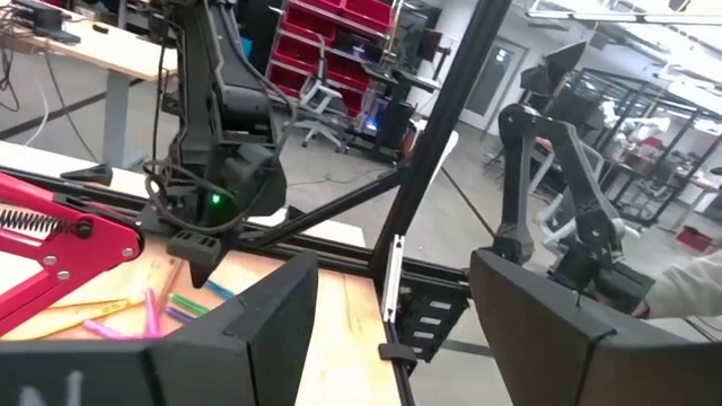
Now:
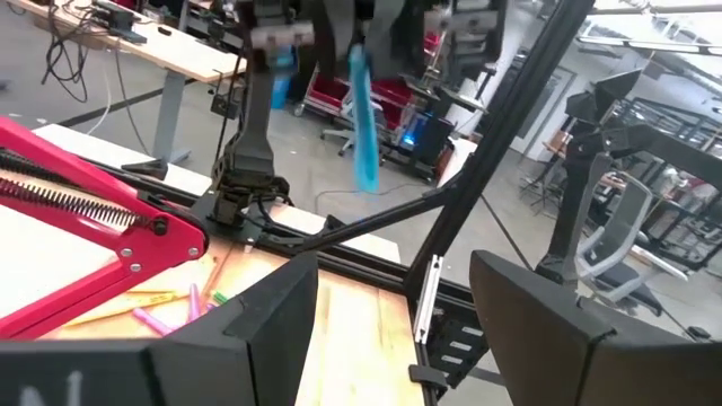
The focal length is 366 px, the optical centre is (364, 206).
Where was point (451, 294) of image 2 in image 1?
[417, 272]
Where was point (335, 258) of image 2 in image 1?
[297, 248]
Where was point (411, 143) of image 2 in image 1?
[373, 129]
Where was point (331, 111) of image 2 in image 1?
[289, 102]
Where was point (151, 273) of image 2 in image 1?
[83, 279]
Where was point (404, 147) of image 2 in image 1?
[367, 133]
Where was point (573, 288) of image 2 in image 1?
[530, 251]
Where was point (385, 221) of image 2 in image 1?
[344, 206]
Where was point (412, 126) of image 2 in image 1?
[373, 112]
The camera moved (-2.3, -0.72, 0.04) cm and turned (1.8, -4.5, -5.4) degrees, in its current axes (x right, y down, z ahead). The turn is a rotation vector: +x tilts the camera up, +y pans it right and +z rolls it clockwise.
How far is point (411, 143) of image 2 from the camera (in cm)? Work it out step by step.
In image 1: (373, 129)
Lens distortion: small
Without the rotation = (373, 129) rotated by (-1.8, 4.5, 5.4) degrees = (408, 143)
Parallax in x = 408 - 411 = -3 px, too small to triangulate
Depth by eye ≈ 389.7 cm
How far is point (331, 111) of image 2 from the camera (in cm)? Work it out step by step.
In image 1: (289, 102)
Lens distortion: small
Without the rotation = (289, 102) rotated by (-1.8, 4.5, 5.4) degrees = (328, 110)
Parallax in x = 328 - 331 = -3 px, too small to triangulate
Depth by eye ≈ 391.0 cm
